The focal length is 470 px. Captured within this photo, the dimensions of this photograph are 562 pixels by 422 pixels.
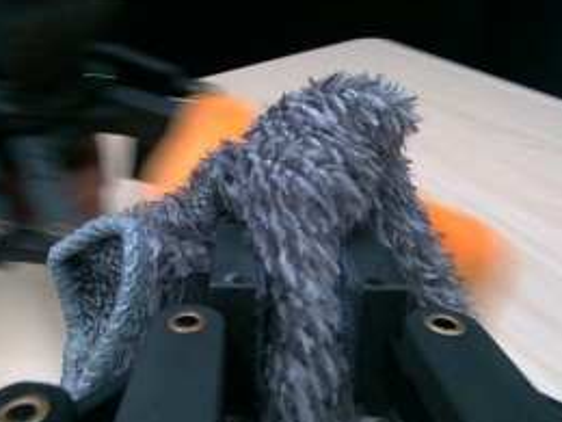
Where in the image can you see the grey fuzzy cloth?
(303, 180)

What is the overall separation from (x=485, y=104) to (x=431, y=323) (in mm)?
494

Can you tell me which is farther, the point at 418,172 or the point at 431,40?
the point at 431,40

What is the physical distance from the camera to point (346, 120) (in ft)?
0.311

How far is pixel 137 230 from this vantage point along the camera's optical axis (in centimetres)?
9.3

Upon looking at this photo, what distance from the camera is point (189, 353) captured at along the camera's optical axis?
0.062 meters

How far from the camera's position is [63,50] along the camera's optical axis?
178mm

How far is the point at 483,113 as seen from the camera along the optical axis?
491 mm

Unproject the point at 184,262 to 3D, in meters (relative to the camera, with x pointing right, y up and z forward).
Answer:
(-0.019, -0.010, 0.092)

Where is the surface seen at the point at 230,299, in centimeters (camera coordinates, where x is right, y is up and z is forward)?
(-0.8, -1.4, 7.3)

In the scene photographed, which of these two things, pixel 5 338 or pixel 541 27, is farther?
pixel 541 27

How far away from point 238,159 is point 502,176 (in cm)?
35.9

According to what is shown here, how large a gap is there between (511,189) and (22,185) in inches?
13.82

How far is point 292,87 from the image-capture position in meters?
0.554

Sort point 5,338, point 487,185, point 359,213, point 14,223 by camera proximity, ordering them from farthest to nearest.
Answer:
point 487,185, point 5,338, point 14,223, point 359,213

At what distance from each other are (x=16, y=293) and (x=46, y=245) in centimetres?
17.3

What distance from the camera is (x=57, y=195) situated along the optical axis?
157 mm

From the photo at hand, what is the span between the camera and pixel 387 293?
2.91 inches
